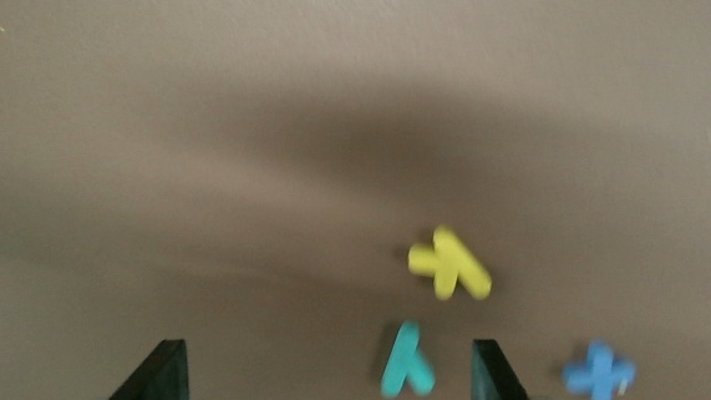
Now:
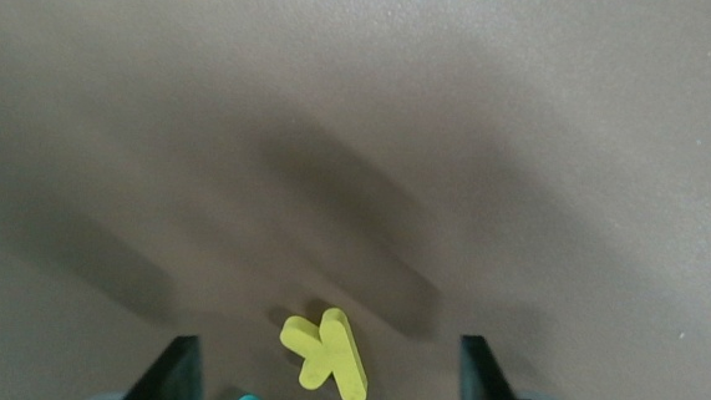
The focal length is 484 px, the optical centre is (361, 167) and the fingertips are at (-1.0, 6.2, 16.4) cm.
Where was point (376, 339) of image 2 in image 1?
[480, 235]
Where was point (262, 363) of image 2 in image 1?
[404, 293]
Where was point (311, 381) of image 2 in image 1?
[446, 289]
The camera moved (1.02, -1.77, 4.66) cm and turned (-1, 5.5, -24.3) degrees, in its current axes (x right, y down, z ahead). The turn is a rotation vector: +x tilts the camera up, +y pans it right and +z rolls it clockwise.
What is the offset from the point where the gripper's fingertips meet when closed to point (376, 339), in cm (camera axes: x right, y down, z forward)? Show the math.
Match in image 1: (480, 235)
Lens distortion: small
Corrected for the turn = (480, 235) rotated by (1, -5.5, 24.3) degrees = (397, 258)
Disparity in y = 258 - 339 = -81 px
Pixels from centre = 258 - 167 = 91 px
Depth = (focal length × move down - pixels from centre × move ahead) / disparity = (484 × (-1.77) - 91 × 4.66) / (-81) = (-856.68 - 424.06) / (-81) = -1280.74 / (-81) = 15.8 cm
Right of the camera = (x - centre x) × depth / focal length = (376 - 361) × 15.8 / 484 = 0.5 cm
Down from the camera = (y - centre y) × depth / focal length = (339 - 167) × 15.8 / 484 = 5.6 cm
Offset = (right, down, depth) - fingertips = (0.5, 5.6, 15.8) - (-1.0, 6.2, 16.4) = (1.5, -0.6, -0.6) cm
Would the fingertips close on that exact spot? yes
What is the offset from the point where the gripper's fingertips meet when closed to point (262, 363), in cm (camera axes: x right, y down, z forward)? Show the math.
Match in image 1: (404, 293)
Lens distortion: small
Corrected for the turn = (404, 293) rotated by (1, -5.5, 24.3) degrees = (305, 281)
Disparity in y = 281 - 363 = -82 px
Pixels from centre = 281 - 167 = 114 px
Depth = (focal length × move down - pixels from centre × move ahead) / disparity = (484 × (-1.77) - 114 × 4.66) / (-82) = (-856.68 - 531.24) / (-82) = -1387.92 / (-82) = 16.9 cm
Right of the camera = (x - centre x) × depth / focal length = (262 - 361) × 16.9 / 484 = -3.5 cm
Down from the camera = (y - centre y) × depth / focal length = (363 - 167) × 16.9 / 484 = 6.8 cm
Offset = (right, down, depth) - fingertips = (-3.5, 6.8, 16.9) - (-1.0, 6.2, 16.4) = (-2.5, 0.6, 0.5) cm
Would the fingertips close on that exact spot? maybe
